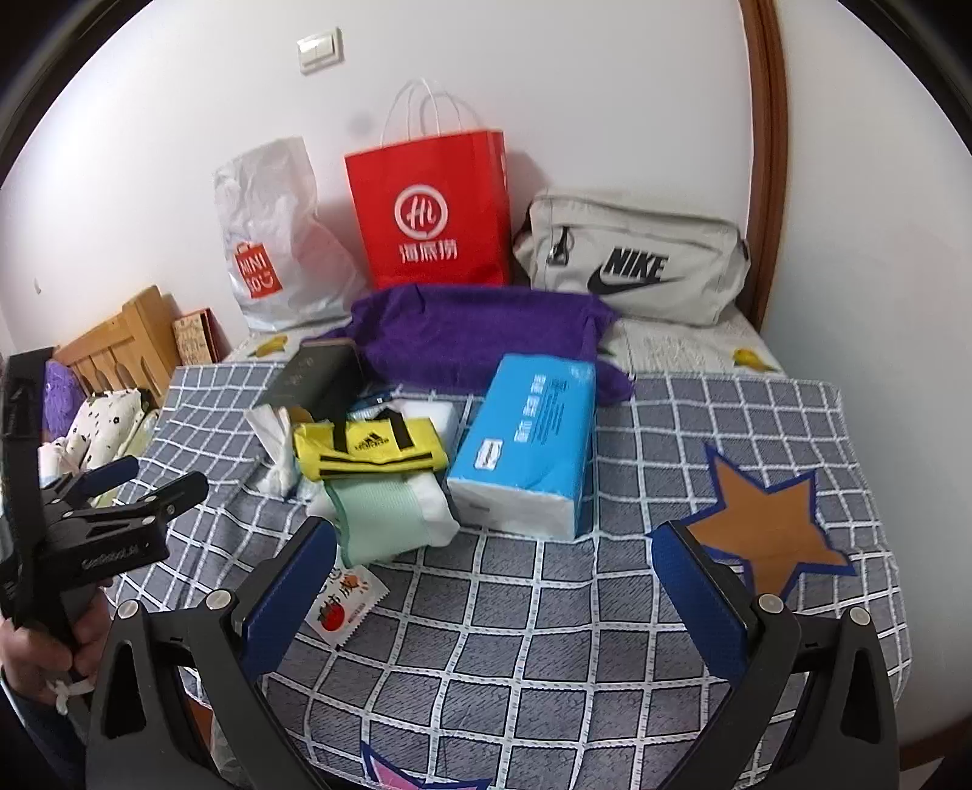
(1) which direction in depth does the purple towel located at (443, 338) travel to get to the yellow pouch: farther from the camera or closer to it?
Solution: closer
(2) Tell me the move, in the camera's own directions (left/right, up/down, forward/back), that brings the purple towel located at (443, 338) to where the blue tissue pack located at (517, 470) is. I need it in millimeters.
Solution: 82 mm right, 137 mm down and 246 mm back
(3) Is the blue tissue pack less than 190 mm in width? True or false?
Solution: true
